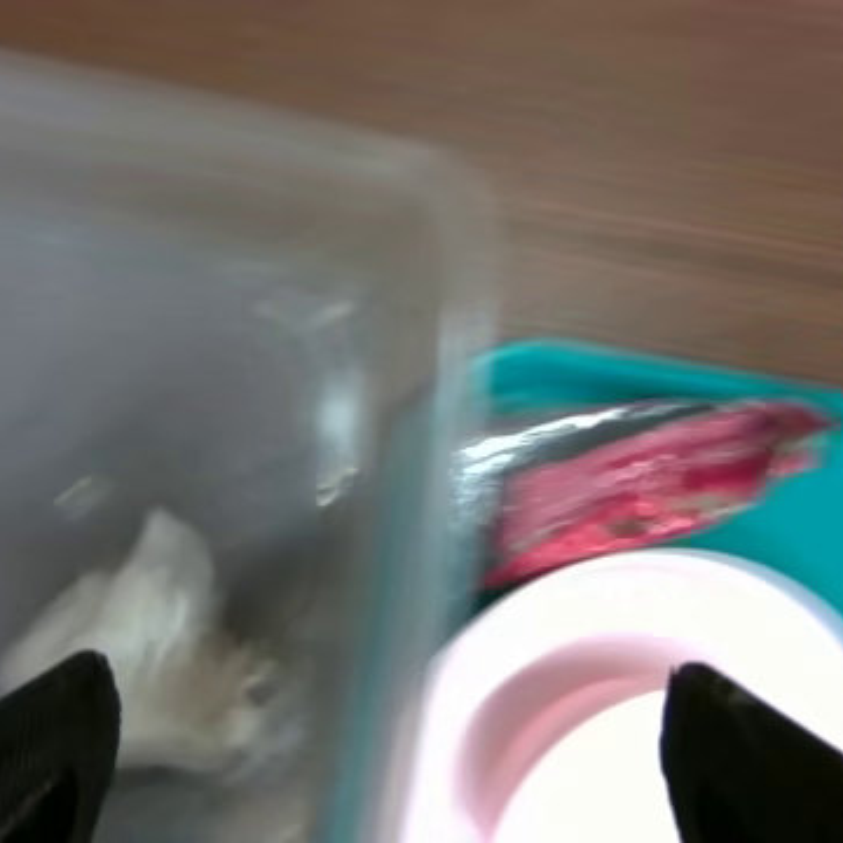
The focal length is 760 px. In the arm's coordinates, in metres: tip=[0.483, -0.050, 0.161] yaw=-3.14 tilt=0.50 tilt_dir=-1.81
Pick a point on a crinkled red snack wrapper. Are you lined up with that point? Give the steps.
Crinkled red snack wrapper: pixel (591, 483)
Spot straight below the gripper: (327, 536)
Gap right in the image: about 0.082 m
Gap up in the image: about 0.020 m
Image right, in the arm's axes = (cos(yaw), sin(yaw)) = (cos(-3.14), sin(-3.14)) = (-1.000, -0.002)
Image up, in the arm's axes = (-sin(yaw), cos(yaw)) = (0.002, -1.000)
Move = gap right * image right + gap up * image up = 0.082 * (-1.000, -0.002) + 0.020 * (0.002, -1.000) = (-0.082, -0.020) m
Target = tip + move = (0.483, -0.050) + (-0.082, -0.020) = (0.401, -0.070) m
Length of the move = sqrt((-0.082)^2 + (-0.020)^2) = 0.084 m
Lined up (within 0.02 m)? 0.084 >= 0.02, so no
